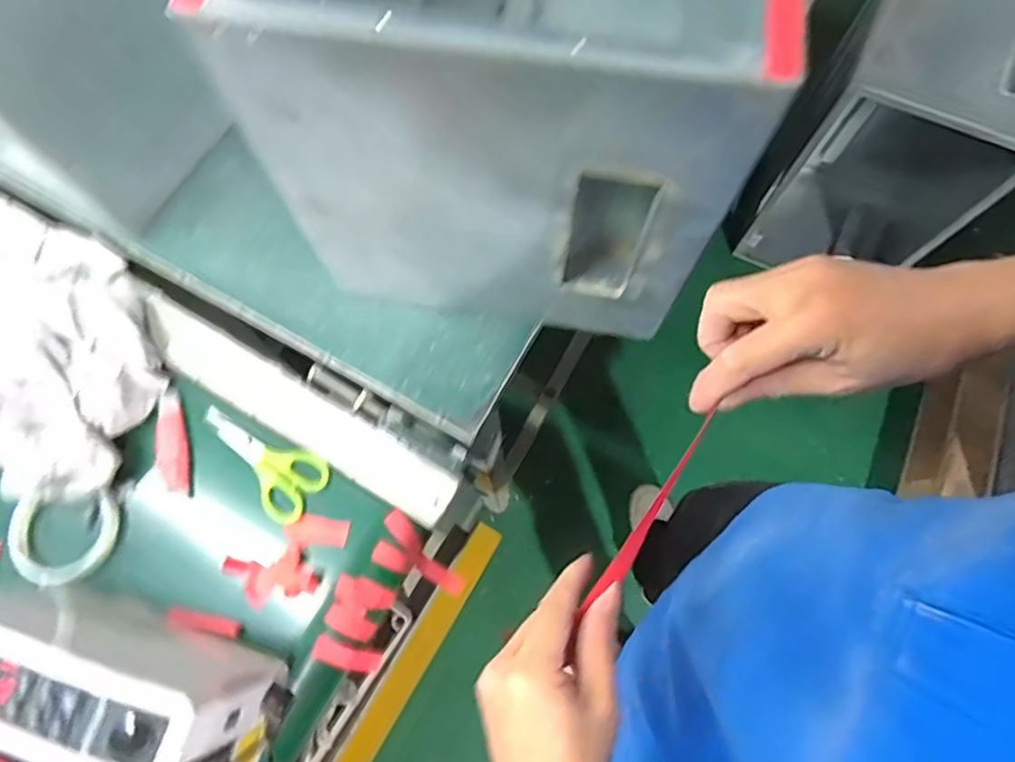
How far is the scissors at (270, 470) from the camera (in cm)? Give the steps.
Edge pixels: (208, 407), (315, 494)
Real size across the view: about 12.2 cm
Apparent size = sqrt((315 - 208)^2 + (494 - 407)^2) = 138 px
Focal length: about 610 px
Distance = focal length * real size / apparent size = 610 * 12.2 / 138 = 53.9 cm
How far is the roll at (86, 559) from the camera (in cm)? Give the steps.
Edge pixels: (7, 536), (119, 536)
Real size across the view: about 9.4 cm
Apparent size = 119 - 7 = 112 px
Distance = focal length * real size / apparent size = 610 * 9.4 / 112 = 51.2 cm
